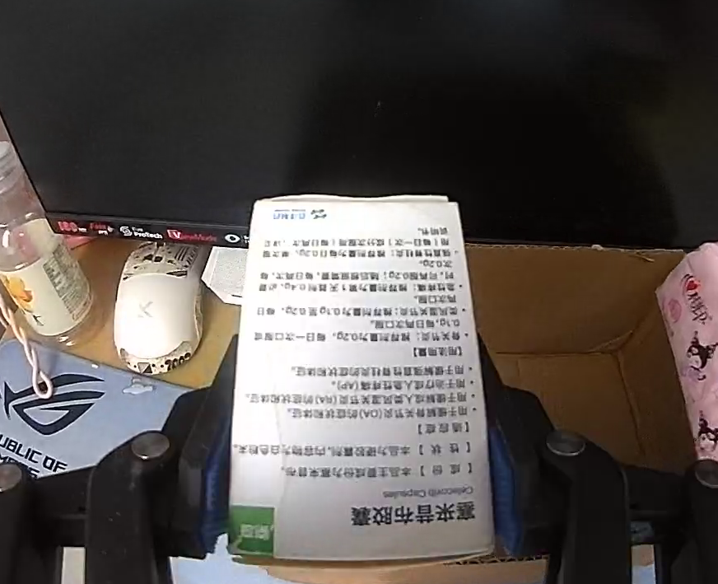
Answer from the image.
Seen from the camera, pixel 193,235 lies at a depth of 10.7 in.
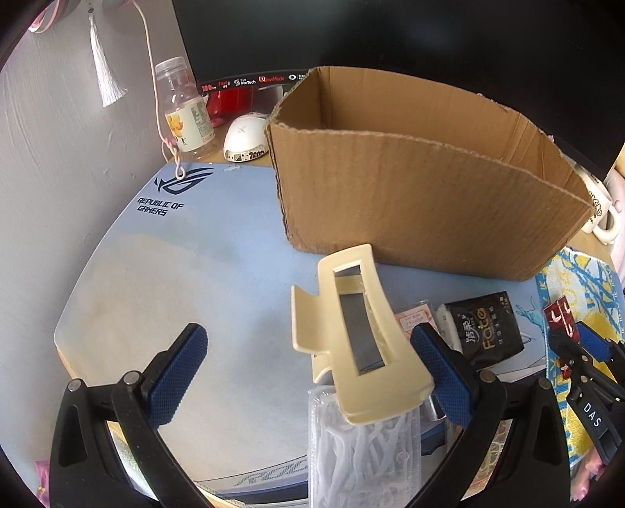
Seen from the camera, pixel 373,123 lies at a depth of 8.8 in.
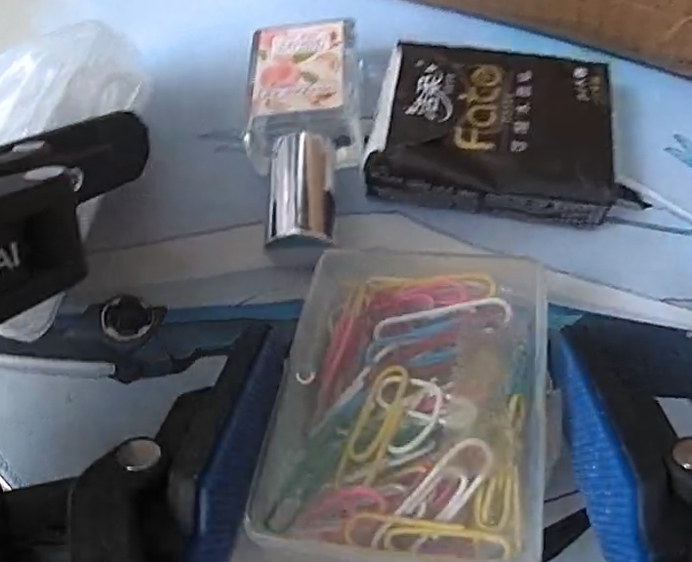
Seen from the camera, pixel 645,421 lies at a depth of 3.2 in.
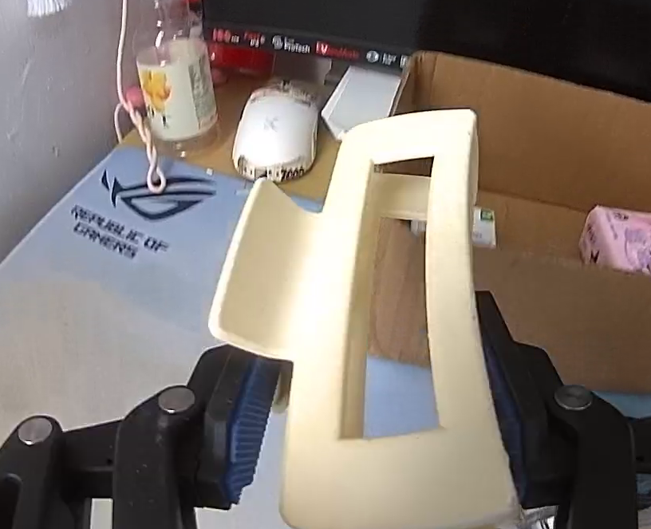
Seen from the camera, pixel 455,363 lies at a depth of 3.1 in.
